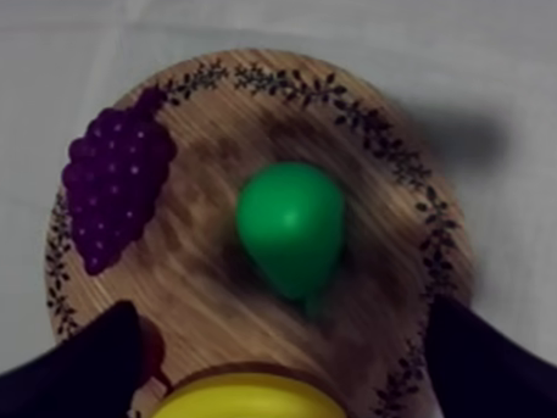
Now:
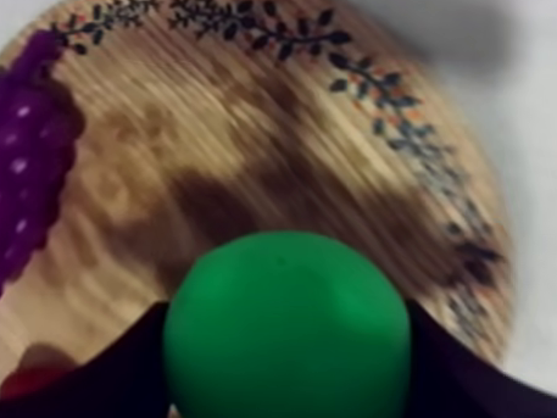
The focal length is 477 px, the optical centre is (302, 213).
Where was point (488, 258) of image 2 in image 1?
[448, 227]
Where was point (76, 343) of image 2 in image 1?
[157, 311]
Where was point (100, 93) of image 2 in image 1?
[188, 130]
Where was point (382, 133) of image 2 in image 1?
[369, 147]
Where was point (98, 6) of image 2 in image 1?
[187, 75]
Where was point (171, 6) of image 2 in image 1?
[235, 75]
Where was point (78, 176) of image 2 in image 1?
[170, 186]
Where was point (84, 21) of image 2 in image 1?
[178, 84]
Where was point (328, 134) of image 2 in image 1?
[335, 151]
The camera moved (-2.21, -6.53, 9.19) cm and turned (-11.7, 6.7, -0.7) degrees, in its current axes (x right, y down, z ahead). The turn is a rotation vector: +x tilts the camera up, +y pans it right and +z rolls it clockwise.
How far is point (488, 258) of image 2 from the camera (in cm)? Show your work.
Match in image 1: (448, 227)
Lens distortion: too large to triangulate
Depth by eye ≈ 18.2 cm
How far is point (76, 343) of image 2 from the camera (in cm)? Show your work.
Match in image 1: (157, 311)
Lens distortion: too large to triangulate
Depth by eye ≈ 21.7 cm
